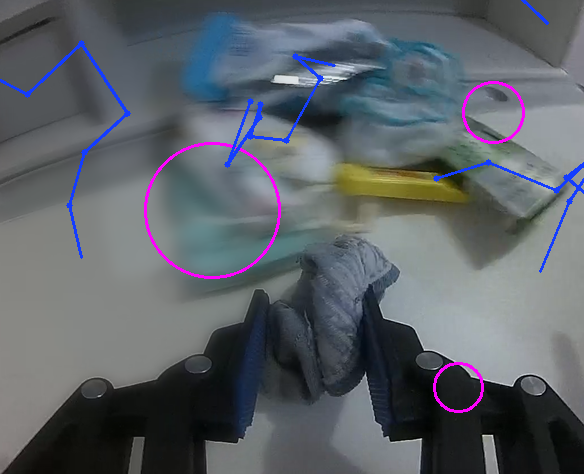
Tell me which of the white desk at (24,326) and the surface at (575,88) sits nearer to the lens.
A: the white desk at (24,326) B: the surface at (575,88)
A
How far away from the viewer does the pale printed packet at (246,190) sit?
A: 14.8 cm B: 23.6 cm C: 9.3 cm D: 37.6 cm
A
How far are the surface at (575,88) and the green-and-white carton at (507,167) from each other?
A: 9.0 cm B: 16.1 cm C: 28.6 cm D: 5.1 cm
C
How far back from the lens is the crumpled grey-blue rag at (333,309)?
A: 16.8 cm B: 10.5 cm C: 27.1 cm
B
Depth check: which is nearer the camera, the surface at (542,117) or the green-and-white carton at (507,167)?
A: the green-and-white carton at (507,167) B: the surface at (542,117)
A
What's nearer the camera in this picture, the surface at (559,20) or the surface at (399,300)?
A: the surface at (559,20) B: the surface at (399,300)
B
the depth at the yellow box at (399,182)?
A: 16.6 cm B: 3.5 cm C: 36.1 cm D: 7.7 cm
A
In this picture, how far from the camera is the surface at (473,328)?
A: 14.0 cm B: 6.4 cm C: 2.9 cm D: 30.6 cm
A
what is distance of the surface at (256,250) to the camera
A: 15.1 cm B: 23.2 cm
A
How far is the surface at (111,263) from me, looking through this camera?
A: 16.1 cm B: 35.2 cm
A
